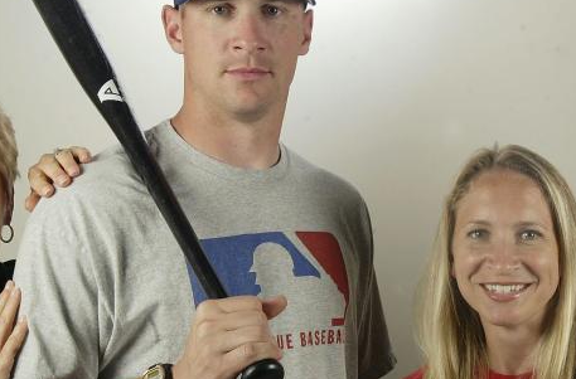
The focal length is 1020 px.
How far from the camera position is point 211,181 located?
1874mm

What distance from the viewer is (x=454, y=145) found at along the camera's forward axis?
2584 millimetres

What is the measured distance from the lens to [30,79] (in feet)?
9.15

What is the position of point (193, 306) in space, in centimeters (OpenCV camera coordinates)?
(-16, 20, 178)

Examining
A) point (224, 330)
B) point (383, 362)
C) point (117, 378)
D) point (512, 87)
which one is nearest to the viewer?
point (224, 330)

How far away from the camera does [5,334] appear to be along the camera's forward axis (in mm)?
1748

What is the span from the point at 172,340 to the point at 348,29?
1.12 m

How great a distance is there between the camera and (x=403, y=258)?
262 cm

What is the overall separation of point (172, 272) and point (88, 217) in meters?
0.17

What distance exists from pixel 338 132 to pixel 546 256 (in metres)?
0.98

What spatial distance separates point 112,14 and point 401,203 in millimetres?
887

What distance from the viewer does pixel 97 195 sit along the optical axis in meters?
1.79

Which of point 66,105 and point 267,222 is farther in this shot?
point 66,105

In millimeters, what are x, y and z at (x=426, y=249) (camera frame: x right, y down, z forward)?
(358, 156, 2613)

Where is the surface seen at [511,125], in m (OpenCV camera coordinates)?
(0.57, -0.16, 2.58)

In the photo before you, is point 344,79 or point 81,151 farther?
point 344,79

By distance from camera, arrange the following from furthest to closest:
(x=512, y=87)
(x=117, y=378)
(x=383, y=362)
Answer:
1. (x=512, y=87)
2. (x=383, y=362)
3. (x=117, y=378)

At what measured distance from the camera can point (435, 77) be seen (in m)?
2.58

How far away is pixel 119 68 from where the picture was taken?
268 cm

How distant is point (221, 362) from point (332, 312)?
1.38ft

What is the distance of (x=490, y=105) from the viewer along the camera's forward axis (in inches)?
102

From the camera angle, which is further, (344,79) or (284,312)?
(344,79)

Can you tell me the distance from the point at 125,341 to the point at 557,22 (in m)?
1.41
